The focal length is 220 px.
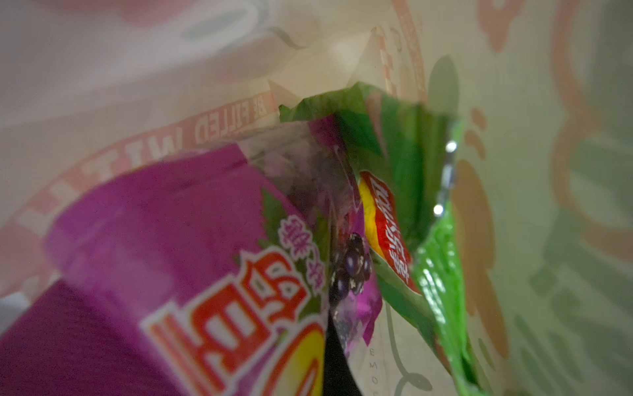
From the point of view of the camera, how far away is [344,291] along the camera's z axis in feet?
0.366

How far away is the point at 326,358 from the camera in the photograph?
0.064 metres

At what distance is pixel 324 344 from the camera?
0.067 meters

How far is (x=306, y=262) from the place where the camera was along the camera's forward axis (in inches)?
2.82

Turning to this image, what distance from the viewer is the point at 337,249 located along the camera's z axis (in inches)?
4.14
